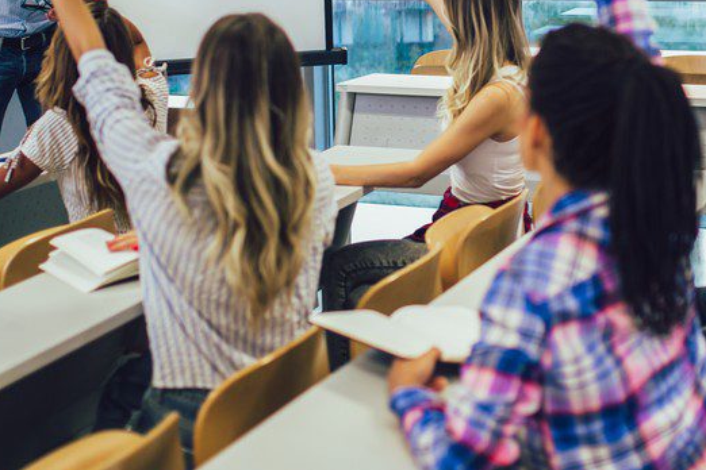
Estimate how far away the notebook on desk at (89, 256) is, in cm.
232.8
